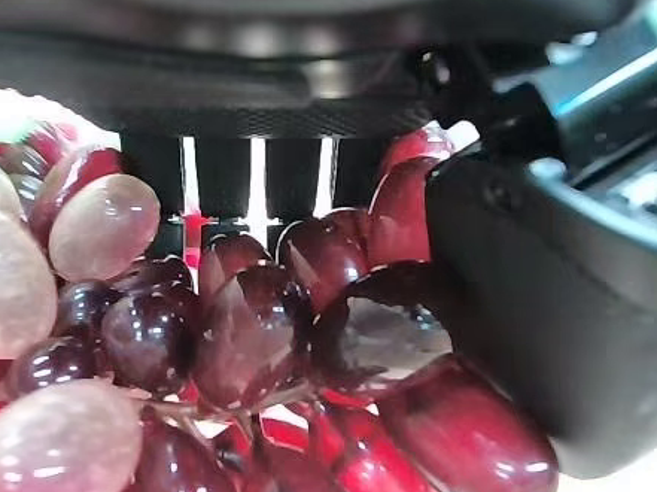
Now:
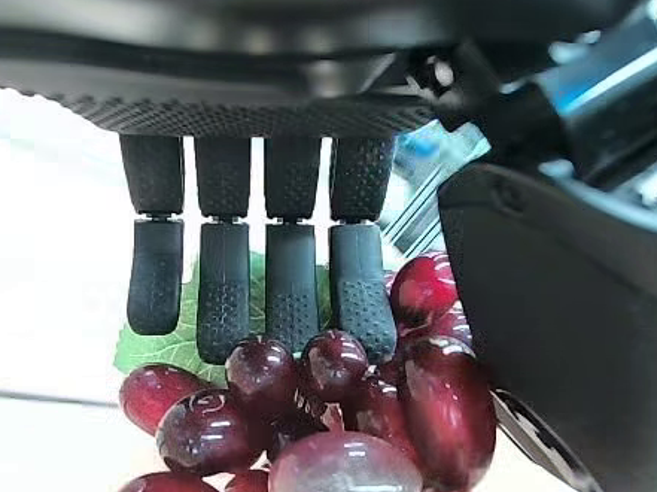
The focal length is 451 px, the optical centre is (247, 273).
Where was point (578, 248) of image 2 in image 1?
on the gripper
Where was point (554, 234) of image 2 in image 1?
on the gripper
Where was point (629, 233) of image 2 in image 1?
on the gripper
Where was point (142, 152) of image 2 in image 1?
on the gripper
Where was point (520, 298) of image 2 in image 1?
on the gripper
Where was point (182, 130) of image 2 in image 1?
on the gripper
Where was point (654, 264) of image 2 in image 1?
on the gripper
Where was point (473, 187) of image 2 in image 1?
on the gripper
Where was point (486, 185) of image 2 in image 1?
on the gripper
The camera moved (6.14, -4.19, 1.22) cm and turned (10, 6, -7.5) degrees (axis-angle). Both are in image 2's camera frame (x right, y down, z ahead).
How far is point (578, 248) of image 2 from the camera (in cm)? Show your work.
Same point in image 1: it moves with the camera, so can't triangulate
Depth by eye ≈ 5.2 cm
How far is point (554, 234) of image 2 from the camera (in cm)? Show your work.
Same point in image 1: it moves with the camera, so can't triangulate
Depth by eye ≈ 5.4 cm
